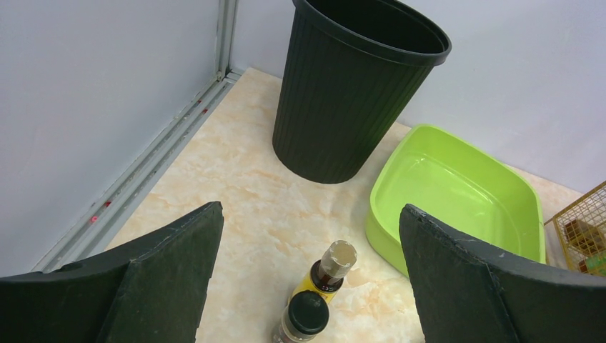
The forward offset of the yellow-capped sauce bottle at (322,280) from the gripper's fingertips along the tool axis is 3.4 cm.
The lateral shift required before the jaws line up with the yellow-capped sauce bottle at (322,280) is 1.5 cm right.
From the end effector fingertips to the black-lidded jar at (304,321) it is 18.0 cm.
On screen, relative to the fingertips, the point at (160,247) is lower.
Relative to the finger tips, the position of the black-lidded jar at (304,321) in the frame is lower.
